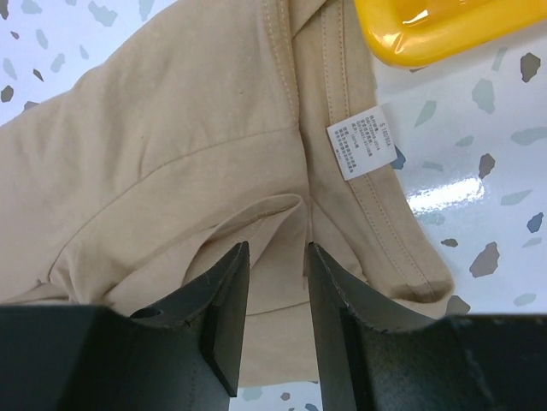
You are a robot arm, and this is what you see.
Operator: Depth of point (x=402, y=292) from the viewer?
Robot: 20.2 centimetres, roughly.
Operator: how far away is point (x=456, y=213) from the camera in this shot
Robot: 18.5 centimetres, roughly.
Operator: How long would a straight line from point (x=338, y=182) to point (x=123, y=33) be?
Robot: Approximately 15.5 centimetres.
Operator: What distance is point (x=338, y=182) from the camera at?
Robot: Around 18.8 centimetres.
